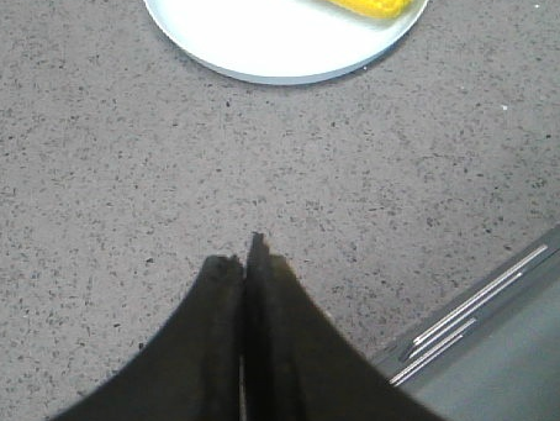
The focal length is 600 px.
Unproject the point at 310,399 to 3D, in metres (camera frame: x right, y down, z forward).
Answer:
(0.003, 0.022, 0.072)

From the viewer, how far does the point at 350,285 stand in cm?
30.0

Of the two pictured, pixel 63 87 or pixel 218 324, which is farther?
pixel 63 87

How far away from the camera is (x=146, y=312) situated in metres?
0.294

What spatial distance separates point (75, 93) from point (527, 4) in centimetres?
28.3

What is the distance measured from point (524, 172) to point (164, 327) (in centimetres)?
28.0

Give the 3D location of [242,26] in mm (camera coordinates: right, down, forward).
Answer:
(-23, -114, 368)

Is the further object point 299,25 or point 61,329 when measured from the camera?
point 299,25

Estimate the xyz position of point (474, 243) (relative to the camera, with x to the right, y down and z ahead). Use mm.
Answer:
(96, 16, 310)

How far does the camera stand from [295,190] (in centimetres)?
32.3

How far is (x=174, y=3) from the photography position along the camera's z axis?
372 millimetres

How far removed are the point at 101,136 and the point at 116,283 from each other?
0.291 ft

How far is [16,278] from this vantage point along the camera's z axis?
0.302 meters

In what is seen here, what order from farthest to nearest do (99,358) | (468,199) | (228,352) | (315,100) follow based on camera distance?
(315,100)
(468,199)
(99,358)
(228,352)

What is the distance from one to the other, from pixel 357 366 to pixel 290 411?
12 millimetres

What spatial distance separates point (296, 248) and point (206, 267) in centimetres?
19.0

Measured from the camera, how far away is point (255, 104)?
13.65 inches

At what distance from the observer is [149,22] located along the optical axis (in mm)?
375

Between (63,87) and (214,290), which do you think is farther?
(63,87)

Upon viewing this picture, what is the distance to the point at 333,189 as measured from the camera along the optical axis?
1.058 ft

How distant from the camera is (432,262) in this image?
306 millimetres

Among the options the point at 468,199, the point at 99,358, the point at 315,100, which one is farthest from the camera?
the point at 315,100

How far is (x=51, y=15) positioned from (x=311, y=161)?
19.9cm
